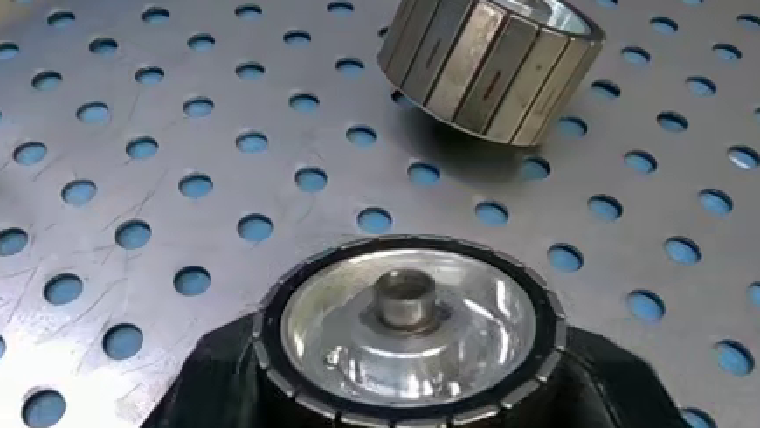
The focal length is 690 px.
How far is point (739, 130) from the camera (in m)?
0.142
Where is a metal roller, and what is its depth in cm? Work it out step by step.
Pixel: (488, 51)
Opposite edges: (399, 7), (577, 84)
Apparent size = sqrt((577 - 399)**2 + (84 - 7)**2) = 194 px
True size ~ 3.4 cm
Distance = focal length * true size / apparent size = 690 * 3.4 / 194 = 12.1 cm
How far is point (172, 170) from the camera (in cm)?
13.2
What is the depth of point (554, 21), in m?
0.122
